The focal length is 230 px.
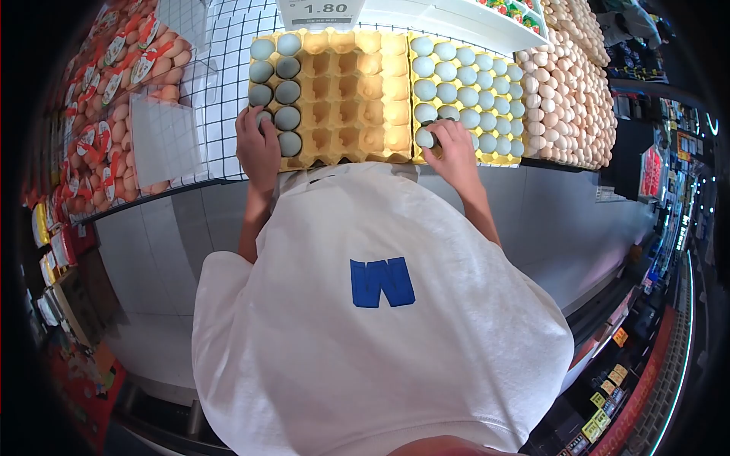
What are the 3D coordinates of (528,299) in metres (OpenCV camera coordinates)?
(0.140, 0.061, 0.174)

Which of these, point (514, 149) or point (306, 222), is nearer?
point (306, 222)

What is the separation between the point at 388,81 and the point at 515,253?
2085mm

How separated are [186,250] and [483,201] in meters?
1.715

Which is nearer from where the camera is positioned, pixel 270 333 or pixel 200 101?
pixel 270 333

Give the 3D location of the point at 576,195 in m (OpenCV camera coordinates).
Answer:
(2.110, -0.392, 1.754)

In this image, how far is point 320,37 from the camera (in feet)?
1.026

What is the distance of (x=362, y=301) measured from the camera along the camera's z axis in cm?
18.0

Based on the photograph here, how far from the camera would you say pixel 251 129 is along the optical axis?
0.297 meters

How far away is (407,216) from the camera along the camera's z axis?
27.2 centimetres

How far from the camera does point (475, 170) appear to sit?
1.217 ft

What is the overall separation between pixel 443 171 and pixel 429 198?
13.6 cm

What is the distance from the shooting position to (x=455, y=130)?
0.351 m

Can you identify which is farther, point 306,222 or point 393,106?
point 393,106

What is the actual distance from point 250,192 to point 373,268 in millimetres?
265

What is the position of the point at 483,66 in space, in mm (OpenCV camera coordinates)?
(228, -356, 362)

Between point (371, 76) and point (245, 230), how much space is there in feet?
1.159

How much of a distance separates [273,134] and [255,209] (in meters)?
0.125

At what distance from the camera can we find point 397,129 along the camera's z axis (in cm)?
42.2

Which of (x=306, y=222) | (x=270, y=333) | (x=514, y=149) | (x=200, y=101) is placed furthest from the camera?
(x=514, y=149)

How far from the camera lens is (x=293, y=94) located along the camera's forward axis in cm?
32.4

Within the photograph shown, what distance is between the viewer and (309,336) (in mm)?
161

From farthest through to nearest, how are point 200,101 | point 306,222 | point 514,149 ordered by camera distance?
point 514,149, point 200,101, point 306,222
